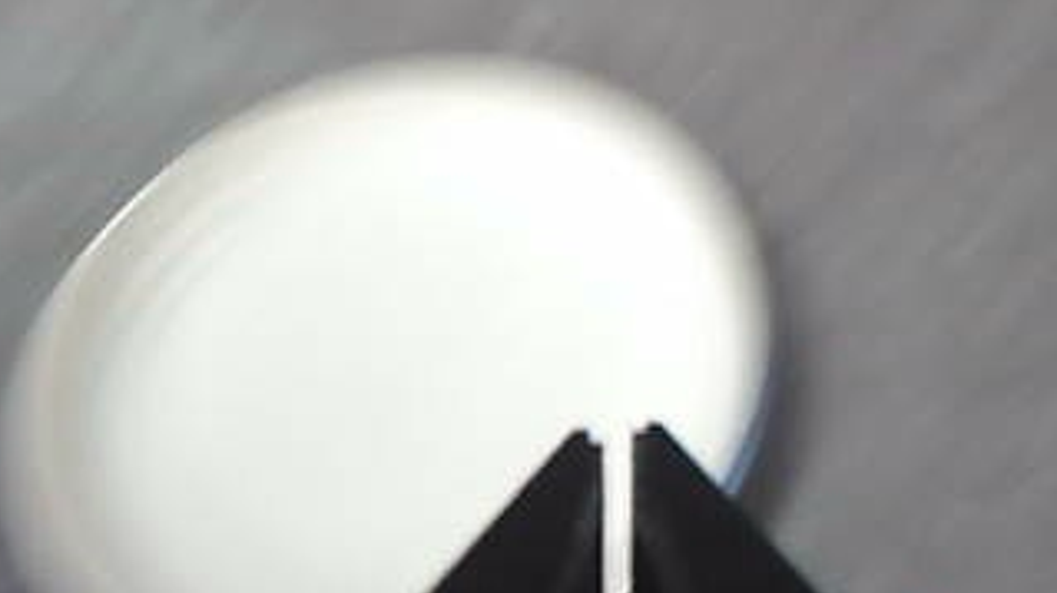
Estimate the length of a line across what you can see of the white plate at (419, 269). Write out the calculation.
Physical size ≈ 22.9 cm
Edges: (1, 506), (752, 244)
Size in pixels = √((752 - 1)² + (506 - 244)²) = 795 px
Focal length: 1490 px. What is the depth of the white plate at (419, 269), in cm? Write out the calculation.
Depth = focal length · physical size / size in pixels = 1490 · 22.9 / 795 = 42.9 cm
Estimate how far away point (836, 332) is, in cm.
44.6
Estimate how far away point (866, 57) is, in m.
0.526
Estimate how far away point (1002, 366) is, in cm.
43.1
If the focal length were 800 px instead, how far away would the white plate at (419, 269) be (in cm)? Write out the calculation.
Depth = focal length · physical size / size in pixels = 800 · 22.9 / 795 = 23.0 cm
